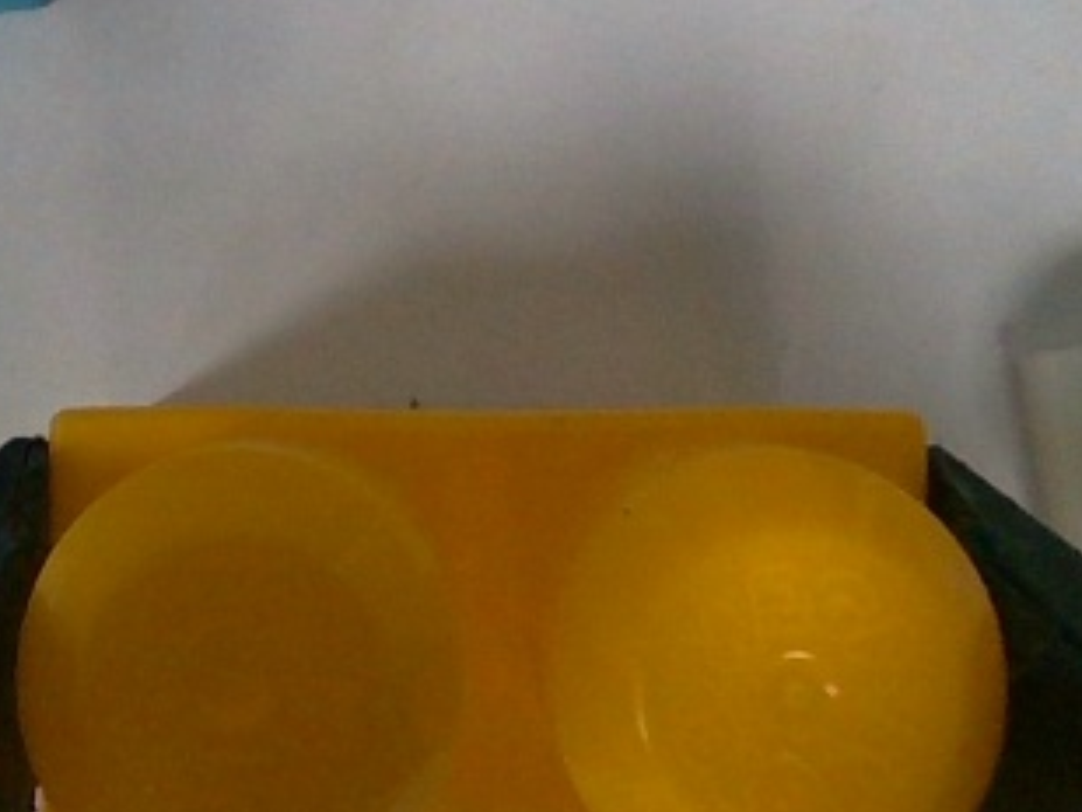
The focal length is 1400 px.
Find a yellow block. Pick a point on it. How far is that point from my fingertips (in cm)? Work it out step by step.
Where the fingertips would meet: pixel (478, 494), depth ≈ 10.2 cm
Yellow block: pixel (695, 642), depth ≈ 7.7 cm
Forward = object depth - fingertip depth = 7.7 - 10.2 = -2.5 cm
Right of the fingertips ≈ 0.9 cm
Down from the fingertips ≈ 0.4 cm
Straight-line distance = √(forward² + right² + down²) = √((-2.5)² + 0.9² + 0.4²) = 2.7 cm
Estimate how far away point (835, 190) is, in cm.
13.9
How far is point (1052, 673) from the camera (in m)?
0.081
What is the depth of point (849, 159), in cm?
13.9
